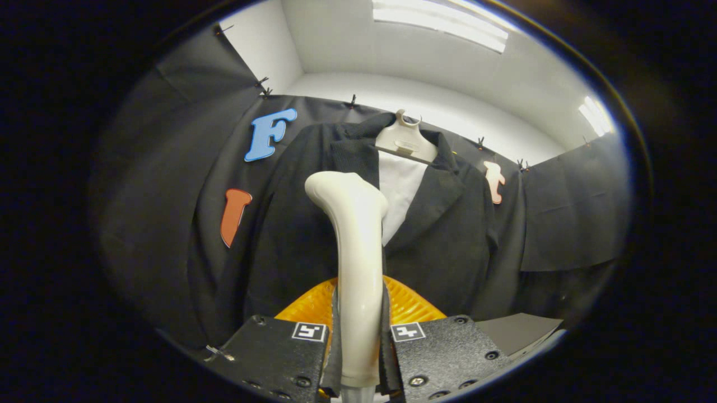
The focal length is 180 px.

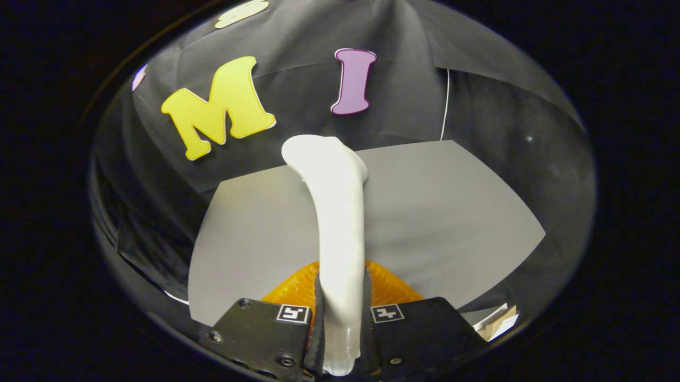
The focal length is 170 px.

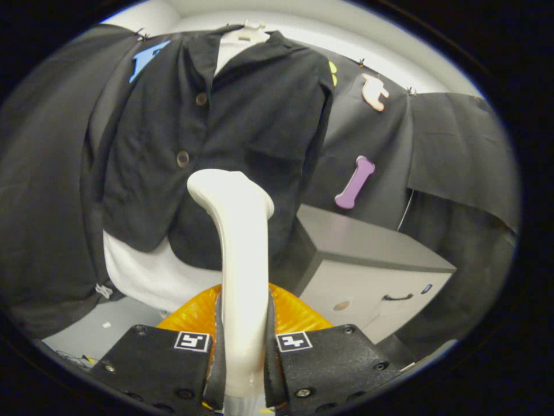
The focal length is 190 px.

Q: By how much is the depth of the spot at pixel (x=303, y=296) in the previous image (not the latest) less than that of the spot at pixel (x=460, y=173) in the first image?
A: 21.2 centimetres
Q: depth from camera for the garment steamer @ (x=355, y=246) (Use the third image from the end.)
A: 11.7 centimetres
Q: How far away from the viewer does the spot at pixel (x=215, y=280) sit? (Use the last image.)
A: 30.2 centimetres
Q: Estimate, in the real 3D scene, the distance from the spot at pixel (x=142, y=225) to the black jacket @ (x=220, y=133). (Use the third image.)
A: 21.8 centimetres
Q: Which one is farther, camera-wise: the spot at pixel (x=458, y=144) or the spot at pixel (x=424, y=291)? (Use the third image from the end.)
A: the spot at pixel (x=458, y=144)
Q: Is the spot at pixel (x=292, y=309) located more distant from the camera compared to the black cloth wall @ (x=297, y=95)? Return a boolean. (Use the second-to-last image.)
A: false
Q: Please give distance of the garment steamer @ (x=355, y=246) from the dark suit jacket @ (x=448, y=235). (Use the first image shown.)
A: 18.3 centimetres
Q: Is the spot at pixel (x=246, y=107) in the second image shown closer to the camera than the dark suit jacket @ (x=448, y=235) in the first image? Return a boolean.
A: false
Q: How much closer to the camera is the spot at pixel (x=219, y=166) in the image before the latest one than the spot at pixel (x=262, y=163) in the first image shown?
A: 17.3 centimetres
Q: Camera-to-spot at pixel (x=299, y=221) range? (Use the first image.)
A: 21.6 centimetres
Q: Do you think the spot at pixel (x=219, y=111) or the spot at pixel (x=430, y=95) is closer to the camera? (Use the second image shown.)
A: the spot at pixel (x=219, y=111)
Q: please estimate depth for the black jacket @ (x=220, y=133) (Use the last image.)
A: 26.5 centimetres
